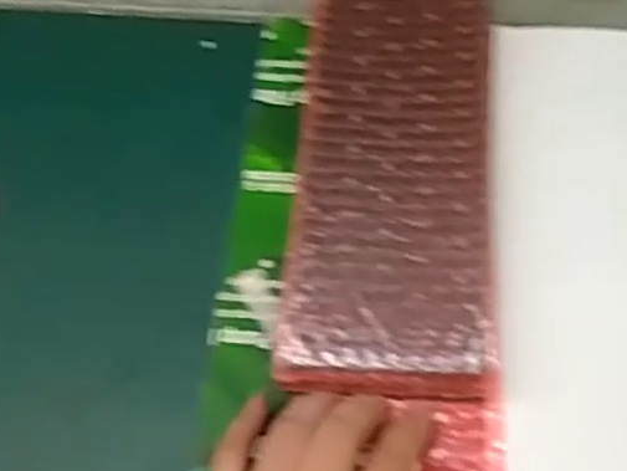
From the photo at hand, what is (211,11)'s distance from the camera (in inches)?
20.86

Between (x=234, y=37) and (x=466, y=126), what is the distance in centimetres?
16.3

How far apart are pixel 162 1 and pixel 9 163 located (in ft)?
0.443

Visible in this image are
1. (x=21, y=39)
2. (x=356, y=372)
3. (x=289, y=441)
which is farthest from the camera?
(x=21, y=39)

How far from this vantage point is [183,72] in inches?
20.39

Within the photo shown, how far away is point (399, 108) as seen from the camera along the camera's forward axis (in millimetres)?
458

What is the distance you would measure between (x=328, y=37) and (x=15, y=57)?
182mm

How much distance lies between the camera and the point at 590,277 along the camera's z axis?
47.5 centimetres

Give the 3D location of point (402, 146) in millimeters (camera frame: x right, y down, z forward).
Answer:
(47, -47, 446)

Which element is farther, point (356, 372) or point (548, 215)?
point (548, 215)

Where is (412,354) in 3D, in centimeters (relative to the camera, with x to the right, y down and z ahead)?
(4.6, 5.5, 40.0)

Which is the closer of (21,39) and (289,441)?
(289,441)

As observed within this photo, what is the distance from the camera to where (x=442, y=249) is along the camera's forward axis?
42.0 centimetres

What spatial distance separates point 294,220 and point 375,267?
1.90 inches

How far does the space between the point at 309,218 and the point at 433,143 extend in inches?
2.98

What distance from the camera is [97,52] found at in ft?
1.692

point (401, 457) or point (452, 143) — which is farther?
point (452, 143)

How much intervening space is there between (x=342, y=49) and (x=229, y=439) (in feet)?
0.719

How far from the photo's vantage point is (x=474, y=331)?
1.311 feet

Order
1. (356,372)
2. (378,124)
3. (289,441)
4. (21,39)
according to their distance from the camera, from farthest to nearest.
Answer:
1. (21,39)
2. (378,124)
3. (356,372)
4. (289,441)

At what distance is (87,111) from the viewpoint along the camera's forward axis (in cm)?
50.9

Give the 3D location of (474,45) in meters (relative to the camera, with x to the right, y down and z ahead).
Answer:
(0.091, -0.107, 0.471)

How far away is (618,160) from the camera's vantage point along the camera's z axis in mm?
466
